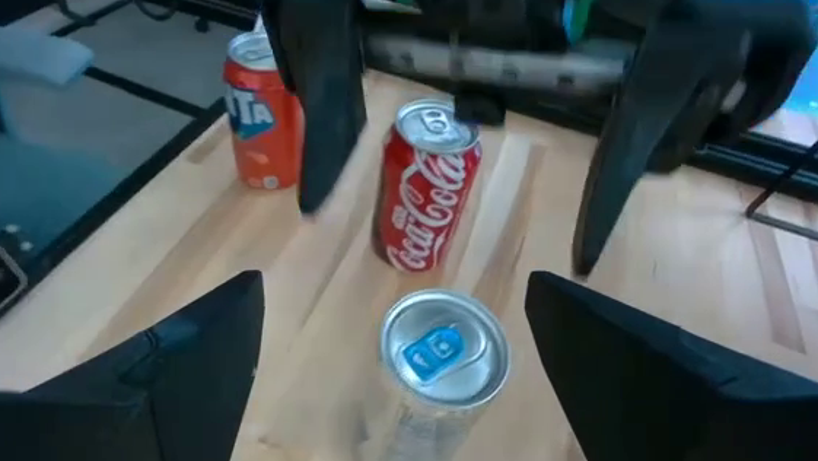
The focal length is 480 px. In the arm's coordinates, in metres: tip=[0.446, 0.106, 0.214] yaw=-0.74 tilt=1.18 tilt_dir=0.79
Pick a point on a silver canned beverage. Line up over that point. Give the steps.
Silver canned beverage: at (445, 359)
Going straight down, the gripper lands: below the picture
Gap right in the picture ≈ 0.028 m
Gap up in the picture ≈ 0.029 m
Picture right, in the arm's axes = (cos(yaw), sin(yaw)) = (cos(-0.74), sin(-0.74)) = (0.738, -0.674)
Picture up, in the arm's axes = (-sin(yaw), cos(yaw)) = (0.674, 0.738)
Move = gap right × picture right + gap up × picture up = 0.028 × (0.738, -0.674) + 0.029 × (0.674, 0.738) = (0.040, 0.003) m
Goal = tip + move = (0.446, 0.106) + (0.040, 0.003) = (0.486, 0.109) m
Length of the move = √(0.040² + 0.003²) = 0.040 m
Lined up to begin with (within 0.02 m)? 0.040 ≥ 0.02, so no
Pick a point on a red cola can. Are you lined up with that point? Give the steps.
Red cola can: at (432, 153)
Going straight down, the gripper lands: below the picture
Gap right in the picture ≈ 0.038 m
Gap up in the picture ≈ 0.169 m
Picture right, in the arm's axes = (cos(yaw), sin(yaw)) = (cos(-0.74), sin(-0.74)) = (0.738, -0.674)
Picture up, in the arm's axes = (-sin(yaw), cos(yaw)) = (0.674, 0.738)
Move = gap right × picture right + gap up × picture up = 0.038 × (0.738, -0.674) + 0.169 × (0.674, 0.738) = (0.142, 0.099) m
Goal = tip + move = (0.446, 0.106) + (0.142, 0.099) = (0.588, 0.205) m
Length of the move = √(0.142² + 0.099²) = 0.173 m
Lined up (within 0.02 m)? 0.173 ≥ 0.02, so no
